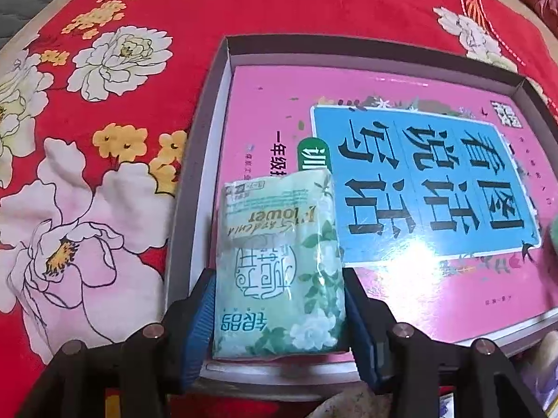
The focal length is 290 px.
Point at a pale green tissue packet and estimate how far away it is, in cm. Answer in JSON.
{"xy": [279, 282], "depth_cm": 10.4}
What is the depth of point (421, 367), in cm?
5.8
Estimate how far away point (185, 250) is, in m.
0.123
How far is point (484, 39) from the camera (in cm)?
27.1
